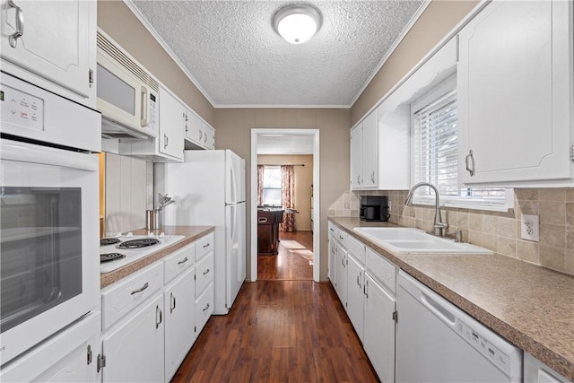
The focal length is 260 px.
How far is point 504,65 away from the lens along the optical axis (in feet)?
3.25

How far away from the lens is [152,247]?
1598 mm

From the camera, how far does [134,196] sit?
2248 millimetres

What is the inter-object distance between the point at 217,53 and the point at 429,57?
65.8 inches

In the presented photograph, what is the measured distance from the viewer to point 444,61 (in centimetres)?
144

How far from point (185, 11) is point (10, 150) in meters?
1.58

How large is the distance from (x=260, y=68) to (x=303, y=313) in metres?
2.49

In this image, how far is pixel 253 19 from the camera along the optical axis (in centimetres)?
181

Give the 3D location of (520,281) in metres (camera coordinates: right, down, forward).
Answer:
(0.87, 0.33, 0.97)

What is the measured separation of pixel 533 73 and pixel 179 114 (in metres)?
2.40

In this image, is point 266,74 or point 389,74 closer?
point 389,74

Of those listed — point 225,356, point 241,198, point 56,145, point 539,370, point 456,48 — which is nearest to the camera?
point 539,370

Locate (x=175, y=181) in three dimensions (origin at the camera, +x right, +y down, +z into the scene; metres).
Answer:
(-1.12, -0.10, 2.62)

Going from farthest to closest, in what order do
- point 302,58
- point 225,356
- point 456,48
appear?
point 302,58 > point 225,356 > point 456,48

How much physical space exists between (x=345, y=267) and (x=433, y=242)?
3.06 feet

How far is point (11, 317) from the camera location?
2.11ft

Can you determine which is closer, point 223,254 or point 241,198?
point 223,254

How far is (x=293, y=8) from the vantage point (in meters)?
1.69

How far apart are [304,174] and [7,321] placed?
7709mm

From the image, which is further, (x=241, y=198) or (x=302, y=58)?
(x=241, y=198)

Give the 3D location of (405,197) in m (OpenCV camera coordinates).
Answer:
(1.18, 0.06, 2.58)

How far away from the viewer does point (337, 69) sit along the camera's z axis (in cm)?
256

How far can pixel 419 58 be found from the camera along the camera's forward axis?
5.74 ft
